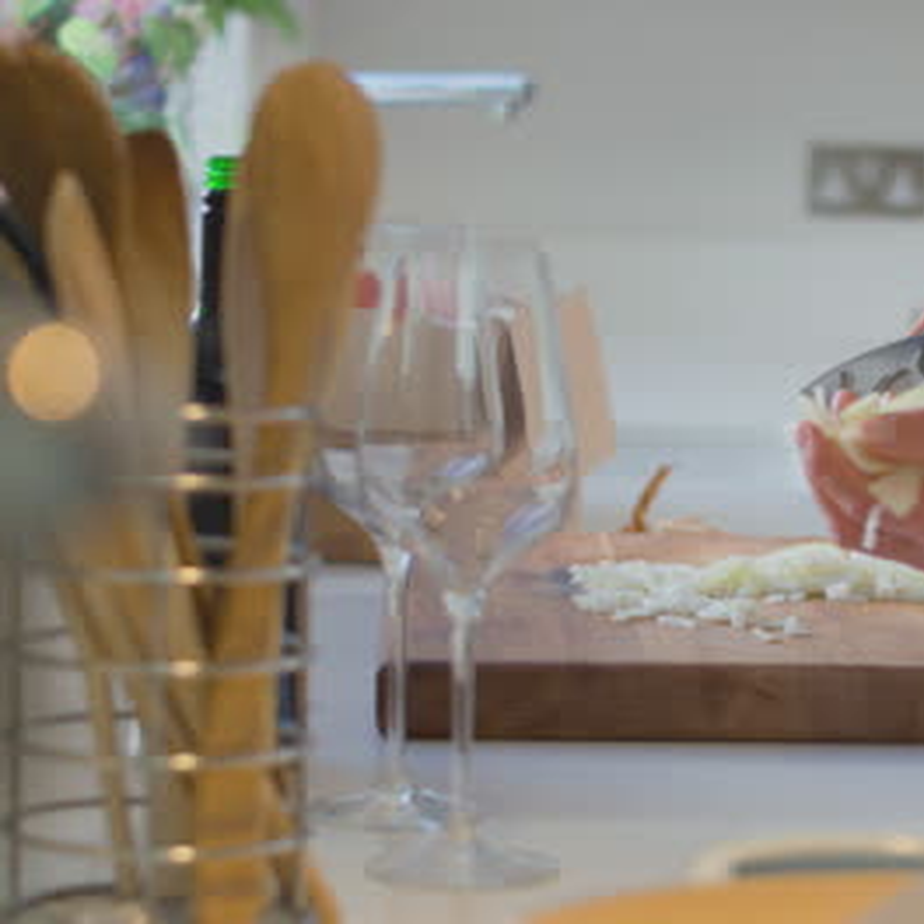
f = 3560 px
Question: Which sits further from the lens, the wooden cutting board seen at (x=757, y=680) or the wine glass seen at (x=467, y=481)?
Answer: wooden cutting board

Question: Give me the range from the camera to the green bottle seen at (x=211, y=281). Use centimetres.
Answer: 152.5

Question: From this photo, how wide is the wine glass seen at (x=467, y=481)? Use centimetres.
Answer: 7.9

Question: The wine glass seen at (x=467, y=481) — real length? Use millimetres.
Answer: 257

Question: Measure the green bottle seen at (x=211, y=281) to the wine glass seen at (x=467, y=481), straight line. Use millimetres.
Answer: 197

